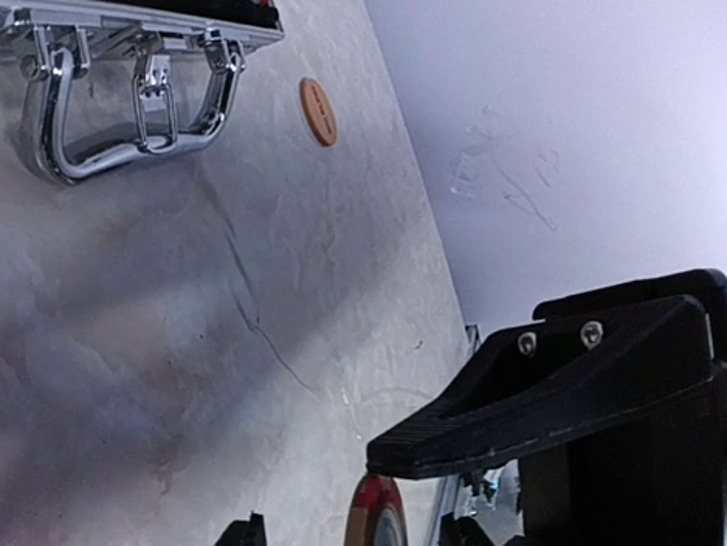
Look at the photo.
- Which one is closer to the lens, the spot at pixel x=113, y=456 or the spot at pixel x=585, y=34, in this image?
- the spot at pixel x=113, y=456
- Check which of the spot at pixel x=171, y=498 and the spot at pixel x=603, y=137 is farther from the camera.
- the spot at pixel x=603, y=137
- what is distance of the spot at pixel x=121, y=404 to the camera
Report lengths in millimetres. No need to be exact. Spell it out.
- one hundred forty-one millimetres
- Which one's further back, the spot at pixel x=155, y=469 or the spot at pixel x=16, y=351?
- the spot at pixel x=155, y=469
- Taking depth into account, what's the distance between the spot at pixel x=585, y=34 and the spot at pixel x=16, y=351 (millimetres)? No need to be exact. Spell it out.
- seven hundred thirty-four millimetres
